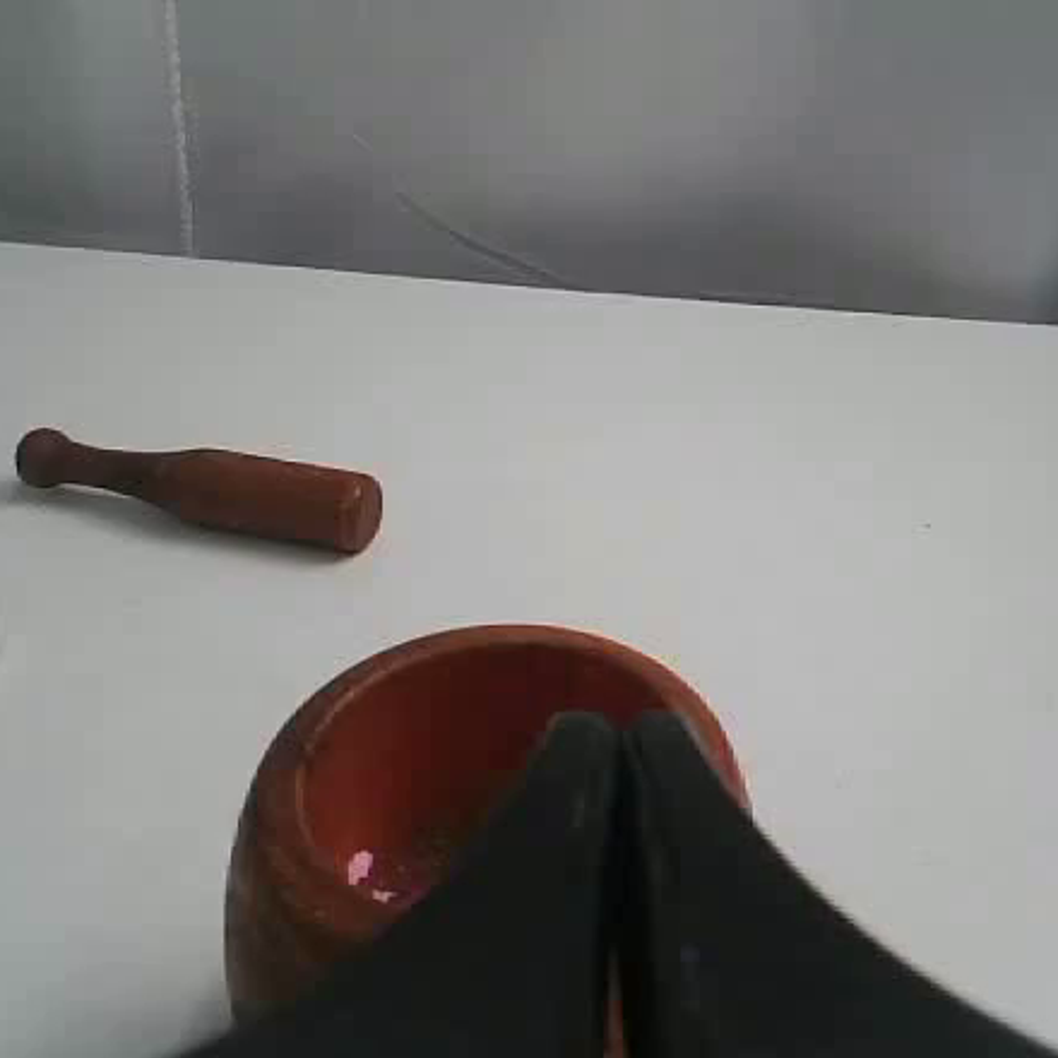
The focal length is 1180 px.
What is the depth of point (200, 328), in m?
0.624
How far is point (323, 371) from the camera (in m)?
0.589
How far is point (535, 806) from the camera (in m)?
0.095
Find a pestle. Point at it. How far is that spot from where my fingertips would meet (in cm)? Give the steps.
Where the fingertips would meet: at (615, 862), depth ~ 12.0 cm
Pestle: at (203, 489), depth ~ 45.9 cm
Forward = object depth - fingertip depth = 45.9 - 12.0 = 33.9 cm
Right of the fingertips ~ -15.5 cm
Down from the fingertips ~ -4.9 cm
Total distance = sqrt(forward**2 + right**2 + down**2) = sqrt(33.9**2 + (-15.5)**2 + (-4.9)**2) = 37.6 cm
